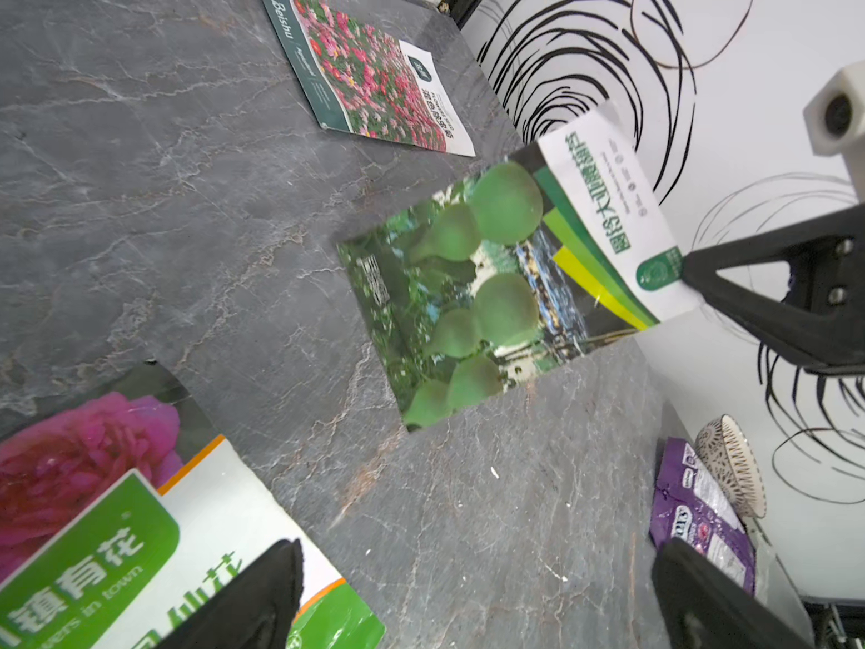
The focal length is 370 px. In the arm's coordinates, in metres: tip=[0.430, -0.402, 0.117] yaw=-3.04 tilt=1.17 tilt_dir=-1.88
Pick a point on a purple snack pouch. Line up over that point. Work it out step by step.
Purple snack pouch: pixel (693, 513)
Going straight down, the gripper lands at: (309, 560)
Error right in the picture ~ 0.382 m
Error up in the picture ~ 0.046 m
Picture right, in the arm's axes = (cos(yaw), sin(yaw)) = (cos(-3.04), sin(-3.04)) = (-0.995, -0.101)
Picture up, in the arm's axes = (-sin(yaw), cos(yaw)) = (0.101, -0.995)
Move = error right * picture right + error up * picture up = 0.382 * (-0.995, -0.101) + 0.046 * (0.101, -0.995) = (-0.375, -0.084) m
Goal = tip + move = (0.430, -0.402) + (-0.375, -0.084) = (0.055, -0.486) m
Distance to move = sqrt((-0.375)**2 + (-0.084)**2) = 0.384 m
Lined up to begin with (within 0.02 m)? 0.384 >= 0.02, so no
